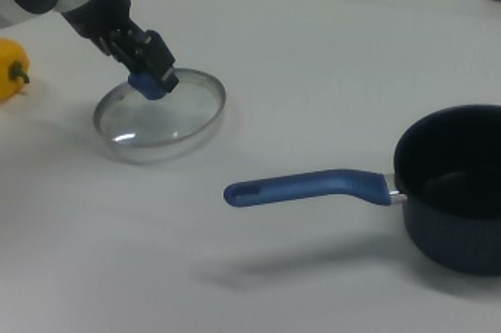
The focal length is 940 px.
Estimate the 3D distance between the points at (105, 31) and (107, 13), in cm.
2.4
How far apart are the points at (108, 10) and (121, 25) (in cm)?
2.6
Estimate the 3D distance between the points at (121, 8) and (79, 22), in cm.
5.0
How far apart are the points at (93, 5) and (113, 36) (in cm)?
6.8
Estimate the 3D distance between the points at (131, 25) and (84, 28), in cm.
5.5
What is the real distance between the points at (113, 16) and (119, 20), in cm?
1.0
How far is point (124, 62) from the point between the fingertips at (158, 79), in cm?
4.7
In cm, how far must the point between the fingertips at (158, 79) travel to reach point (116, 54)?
6.2
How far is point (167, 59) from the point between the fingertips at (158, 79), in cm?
7.8
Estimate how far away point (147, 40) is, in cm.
106.3
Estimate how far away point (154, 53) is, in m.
1.078
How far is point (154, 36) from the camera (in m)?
1.066
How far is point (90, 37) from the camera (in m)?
1.071
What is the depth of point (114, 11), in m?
1.058
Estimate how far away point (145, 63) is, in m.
1.107
